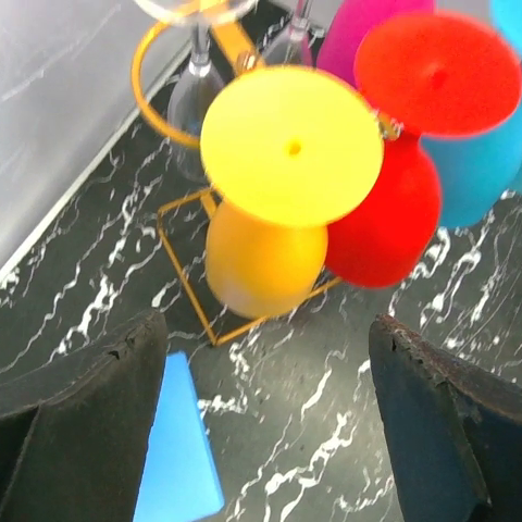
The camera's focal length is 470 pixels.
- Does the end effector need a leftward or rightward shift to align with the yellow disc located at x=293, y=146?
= right
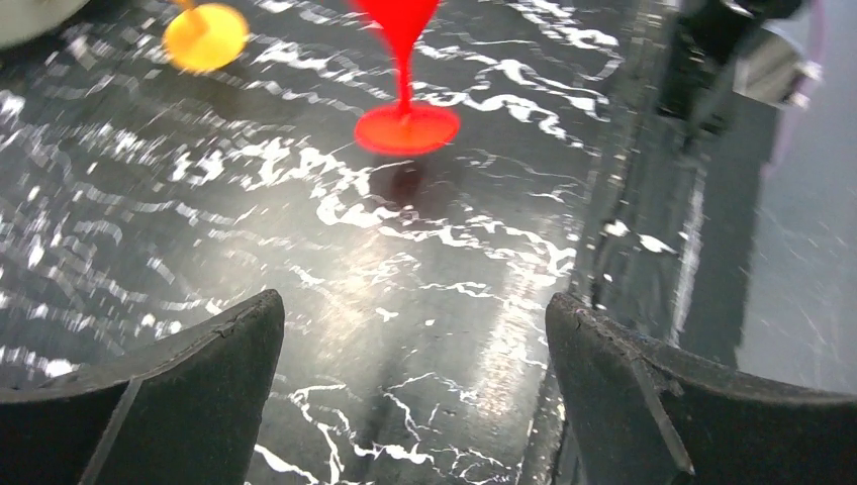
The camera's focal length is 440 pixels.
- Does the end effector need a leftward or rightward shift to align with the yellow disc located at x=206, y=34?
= left
